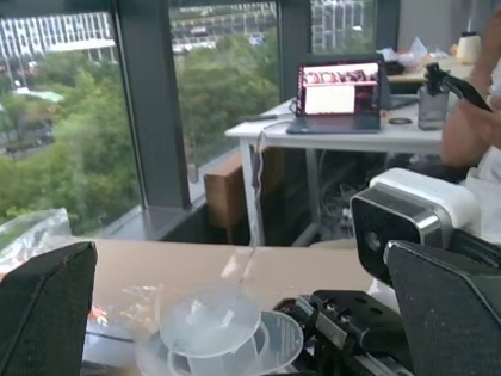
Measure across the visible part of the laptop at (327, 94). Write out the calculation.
Physical span ≈ 26.7 cm
Edge pixels: (298, 94), (381, 94)
Span in the image = 381 − 298 = 83 px
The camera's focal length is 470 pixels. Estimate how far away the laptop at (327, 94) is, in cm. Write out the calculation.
Distance from the camera = focal length × physical span / span in the image = 470 × 26.7 / 83 = 151.2 cm
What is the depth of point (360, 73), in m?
1.54
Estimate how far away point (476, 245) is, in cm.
17.8
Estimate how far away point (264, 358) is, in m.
0.18
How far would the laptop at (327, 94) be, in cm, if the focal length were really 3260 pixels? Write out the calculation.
Distance from the camera = focal length × physical span / span in the image = 3260 × 26.7 / 83 = 1048.7 cm
